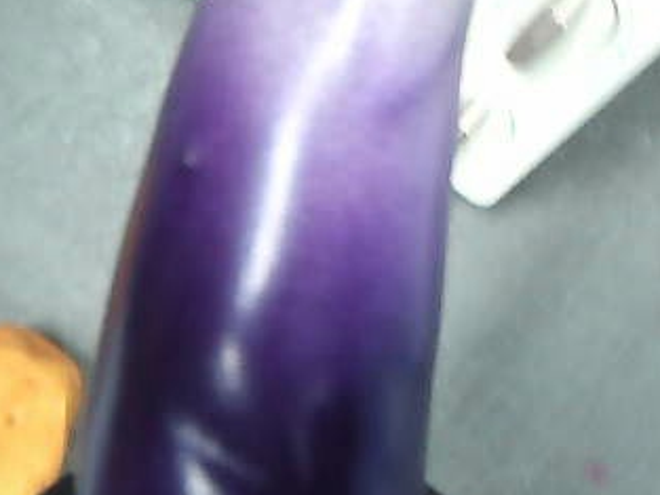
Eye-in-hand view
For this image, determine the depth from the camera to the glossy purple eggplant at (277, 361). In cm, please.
8.4 cm.

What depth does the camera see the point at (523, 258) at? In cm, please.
46.6 cm.

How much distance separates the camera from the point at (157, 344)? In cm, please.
8.6 cm.

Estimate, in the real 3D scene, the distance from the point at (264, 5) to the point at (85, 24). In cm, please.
37.9 cm.

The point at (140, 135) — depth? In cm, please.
43.5 cm.

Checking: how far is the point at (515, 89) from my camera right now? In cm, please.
36.6 cm.

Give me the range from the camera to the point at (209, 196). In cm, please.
8.8 cm.

